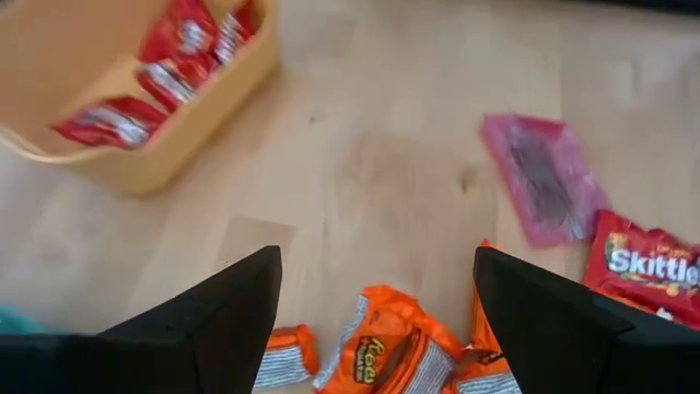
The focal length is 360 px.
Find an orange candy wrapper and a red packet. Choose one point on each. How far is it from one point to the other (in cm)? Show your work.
Orange candy wrapper: pixel (290, 359), depth ~ 20.5 cm
Red packet: pixel (558, 195), depth ~ 25.8 cm
Gap in the image plane ~ 21.0 cm
Depth gap = 25.8 - 20.5 = 5.3 cm
Distance = sqrt(gap in the image plane**2 + depth gap**2) = sqrt(21.0**2 + 5.3**2) = 21.7 cm
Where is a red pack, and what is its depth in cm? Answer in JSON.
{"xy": [642, 271], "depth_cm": 22.5}
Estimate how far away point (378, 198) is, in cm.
26.4
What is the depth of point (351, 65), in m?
0.318
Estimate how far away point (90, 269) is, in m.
0.245
